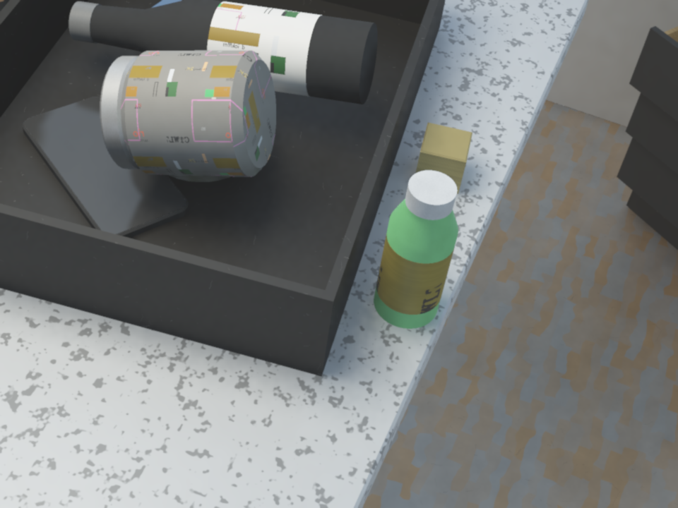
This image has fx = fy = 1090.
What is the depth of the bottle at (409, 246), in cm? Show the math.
Real size ≈ 4.3 cm
Opposite edges: (385, 241), (451, 257)
Apparent size = √((451 − 385)² + (257 − 241)²) = 68 px
Depth = focal length × real size / apparent size = 1090 × 4.3 / 68 = 68.9 cm
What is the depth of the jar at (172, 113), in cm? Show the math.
Real size ≈ 11.8 cm
Opposite edges: (99, 113), (275, 113)
Apparent size = 275 − 99 = 176 px
Depth = focal length × real size / apparent size = 1090 × 11.8 / 176 = 73.1 cm
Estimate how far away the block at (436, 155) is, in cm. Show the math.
Real size ≈ 3.4 cm
Opposite edges: (420, 151), (465, 163)
Apparent size = √((465 − 420)² + (163 − 151)²) = 47 px
Depth = focal length × real size / apparent size = 1090 × 3.4 / 47 = 78.9 cm
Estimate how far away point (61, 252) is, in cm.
67.1
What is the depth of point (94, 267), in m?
0.672
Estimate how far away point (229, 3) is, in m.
0.809
